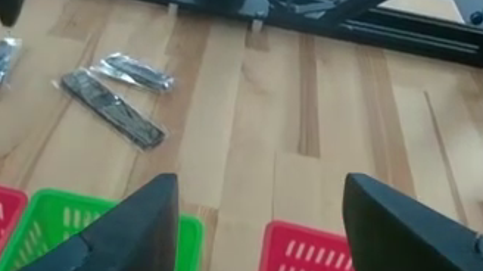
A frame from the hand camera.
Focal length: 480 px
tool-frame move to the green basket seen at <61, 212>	left by 4.7 inches / down by 4.6 inches / forward by 7.0 inches
